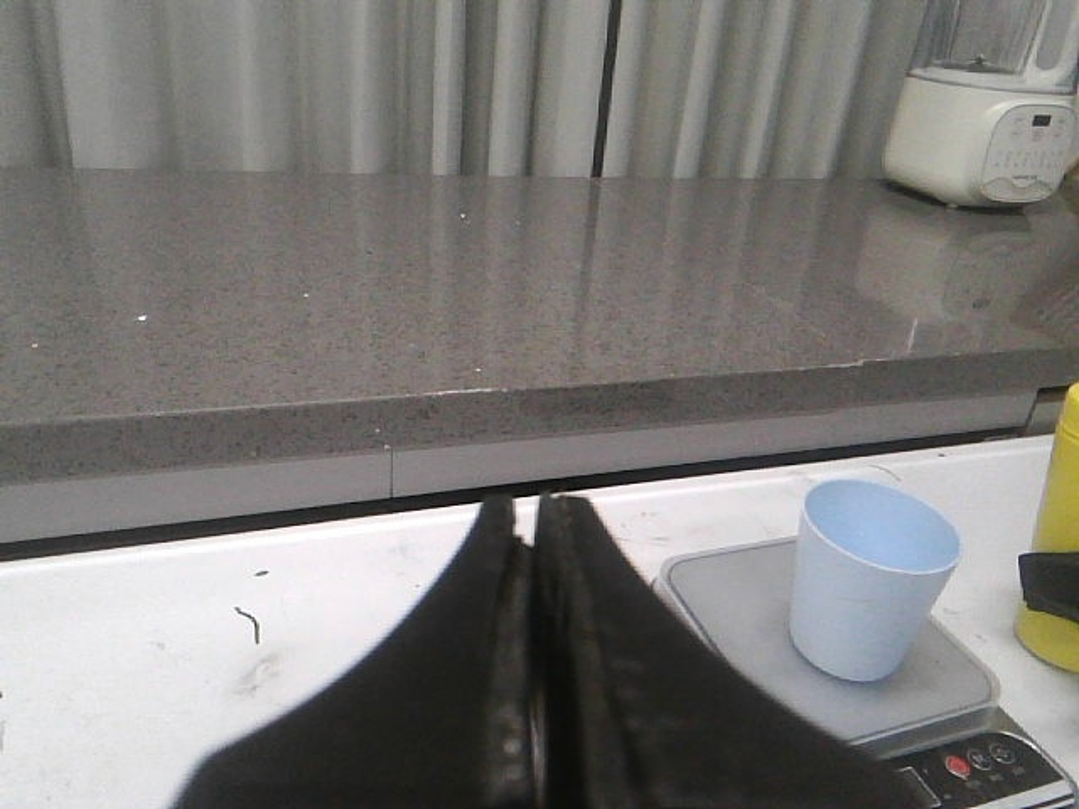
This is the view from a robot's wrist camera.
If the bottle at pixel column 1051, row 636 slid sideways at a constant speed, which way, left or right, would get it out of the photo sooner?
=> right
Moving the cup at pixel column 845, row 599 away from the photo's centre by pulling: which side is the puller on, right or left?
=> right
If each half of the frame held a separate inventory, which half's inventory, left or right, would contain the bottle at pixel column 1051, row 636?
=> right
